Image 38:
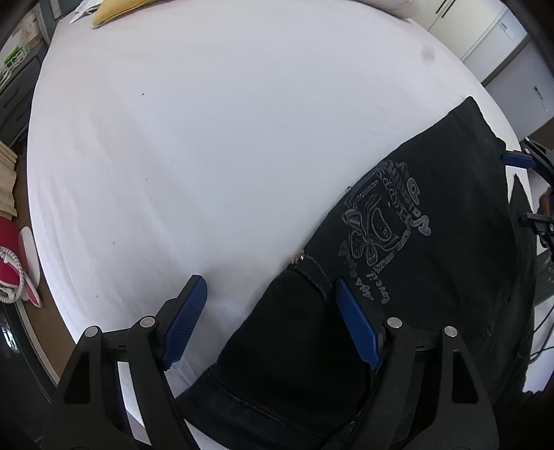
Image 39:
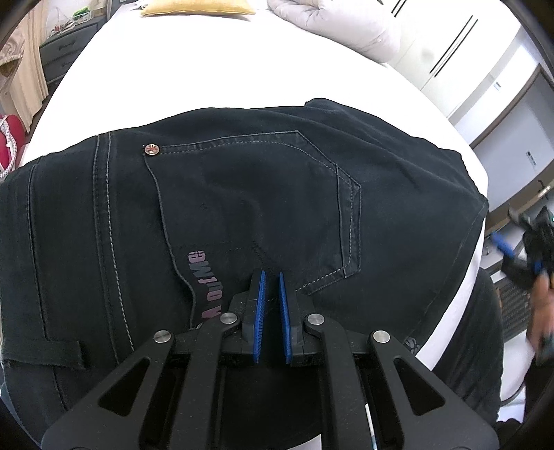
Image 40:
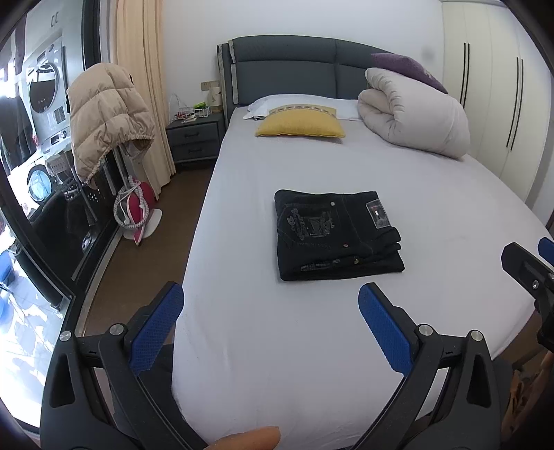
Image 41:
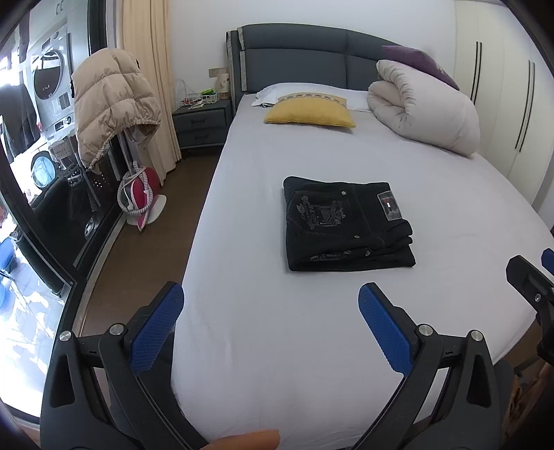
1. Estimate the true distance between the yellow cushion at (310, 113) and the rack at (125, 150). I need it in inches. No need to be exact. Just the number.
40
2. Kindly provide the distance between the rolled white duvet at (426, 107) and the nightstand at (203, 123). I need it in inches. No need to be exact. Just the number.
60
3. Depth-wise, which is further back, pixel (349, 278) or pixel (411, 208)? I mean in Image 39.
pixel (411, 208)
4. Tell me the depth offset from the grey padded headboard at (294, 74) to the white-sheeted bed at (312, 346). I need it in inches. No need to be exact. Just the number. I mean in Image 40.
-49
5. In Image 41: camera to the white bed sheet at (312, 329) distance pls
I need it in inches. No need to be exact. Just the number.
10
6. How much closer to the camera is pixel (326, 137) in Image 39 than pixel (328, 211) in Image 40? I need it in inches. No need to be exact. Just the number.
11
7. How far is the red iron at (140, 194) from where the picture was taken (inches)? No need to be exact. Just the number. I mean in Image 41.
41
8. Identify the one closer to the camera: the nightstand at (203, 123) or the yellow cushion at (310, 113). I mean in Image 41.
yellow cushion
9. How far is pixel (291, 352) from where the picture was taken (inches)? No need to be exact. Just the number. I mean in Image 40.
10
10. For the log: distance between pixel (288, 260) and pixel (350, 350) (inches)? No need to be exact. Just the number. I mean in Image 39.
3
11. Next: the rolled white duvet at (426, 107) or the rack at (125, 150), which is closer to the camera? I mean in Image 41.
rolled white duvet
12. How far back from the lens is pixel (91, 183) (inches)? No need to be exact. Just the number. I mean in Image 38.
5
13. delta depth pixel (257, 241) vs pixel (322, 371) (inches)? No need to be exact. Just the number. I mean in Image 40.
8
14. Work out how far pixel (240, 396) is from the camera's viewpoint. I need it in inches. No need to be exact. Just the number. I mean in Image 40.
8
